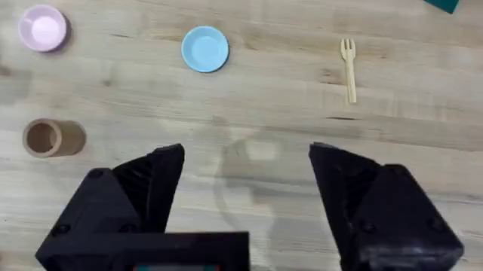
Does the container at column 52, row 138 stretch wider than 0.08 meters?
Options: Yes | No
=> No
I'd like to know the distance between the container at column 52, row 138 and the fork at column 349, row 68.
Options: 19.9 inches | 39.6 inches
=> 19.9 inches
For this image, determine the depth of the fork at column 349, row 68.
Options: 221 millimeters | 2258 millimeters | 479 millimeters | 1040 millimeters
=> 479 millimeters
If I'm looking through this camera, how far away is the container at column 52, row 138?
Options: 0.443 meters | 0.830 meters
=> 0.443 meters
